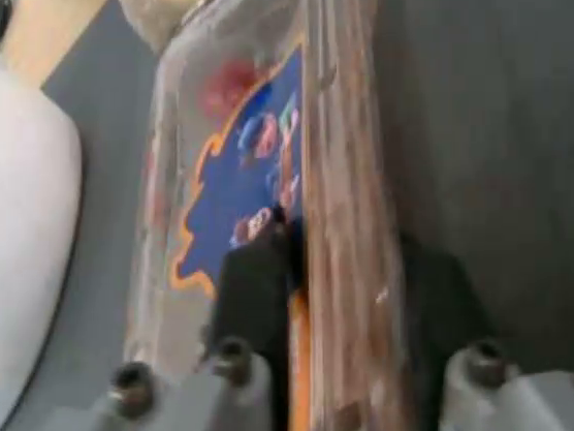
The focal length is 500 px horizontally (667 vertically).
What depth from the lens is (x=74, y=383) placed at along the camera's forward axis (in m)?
0.265

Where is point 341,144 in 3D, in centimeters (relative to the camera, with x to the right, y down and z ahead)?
(1.5, -1.5, 14.1)

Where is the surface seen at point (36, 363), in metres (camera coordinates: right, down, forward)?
(-0.155, 0.069, 0.307)

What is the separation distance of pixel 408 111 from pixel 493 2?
0.107ft

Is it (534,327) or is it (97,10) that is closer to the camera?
(534,327)

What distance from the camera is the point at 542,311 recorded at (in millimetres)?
113

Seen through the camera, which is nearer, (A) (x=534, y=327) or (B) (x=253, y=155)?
(A) (x=534, y=327)

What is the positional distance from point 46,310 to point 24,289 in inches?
0.71

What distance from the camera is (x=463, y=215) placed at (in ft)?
0.441

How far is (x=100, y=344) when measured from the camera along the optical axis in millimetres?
256

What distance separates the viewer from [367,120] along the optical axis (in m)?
0.144

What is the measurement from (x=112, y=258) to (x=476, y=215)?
0.205 metres

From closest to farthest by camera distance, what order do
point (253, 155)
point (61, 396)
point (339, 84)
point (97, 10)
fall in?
point (339, 84) < point (253, 155) < point (61, 396) < point (97, 10)

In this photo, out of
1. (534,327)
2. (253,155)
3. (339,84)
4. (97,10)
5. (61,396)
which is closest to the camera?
(534,327)

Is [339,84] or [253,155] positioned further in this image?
[253,155]

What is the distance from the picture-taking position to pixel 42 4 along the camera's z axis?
0.624m

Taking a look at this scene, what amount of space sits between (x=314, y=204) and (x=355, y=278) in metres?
0.024

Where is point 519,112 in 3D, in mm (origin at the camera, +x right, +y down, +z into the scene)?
(61, -20, 132)

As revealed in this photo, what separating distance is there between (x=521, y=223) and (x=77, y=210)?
280 mm

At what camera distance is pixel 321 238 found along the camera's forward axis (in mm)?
131

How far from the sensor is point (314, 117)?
152 millimetres

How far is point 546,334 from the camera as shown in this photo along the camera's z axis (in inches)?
4.37

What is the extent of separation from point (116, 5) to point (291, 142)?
0.954 ft
